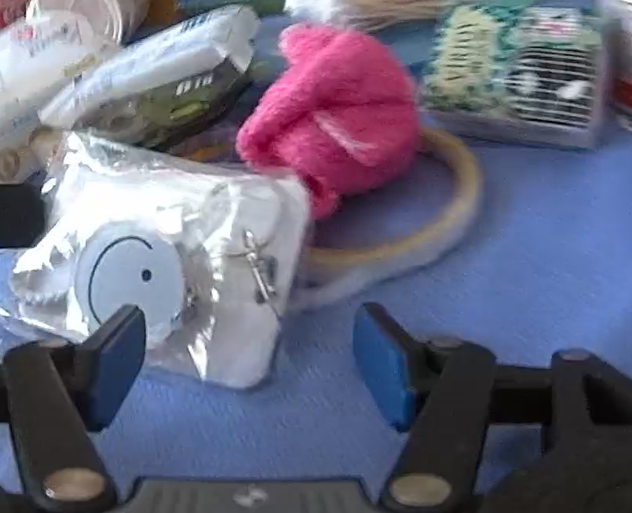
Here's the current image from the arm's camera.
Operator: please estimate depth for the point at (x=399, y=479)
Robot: The camera is 2.5 inches from the point at (x=399, y=479).
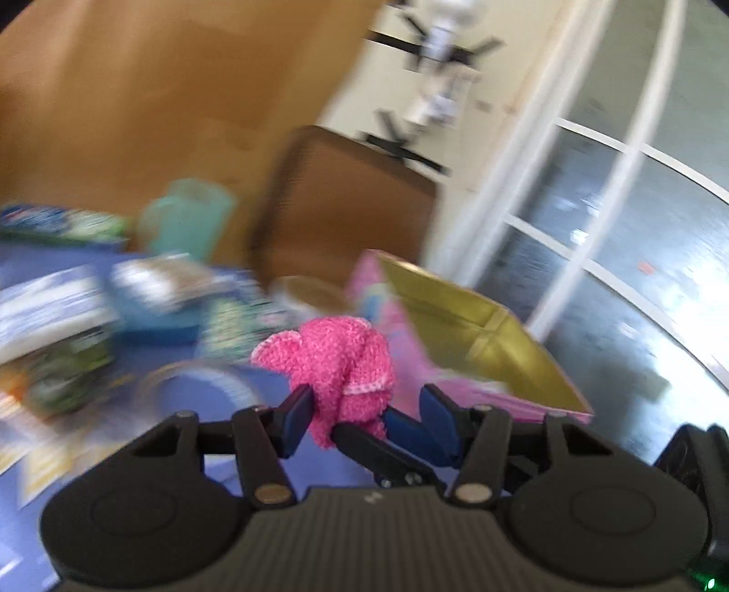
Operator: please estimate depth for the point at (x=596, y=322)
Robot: The camera is 20.1 inches from the point at (x=596, y=322).
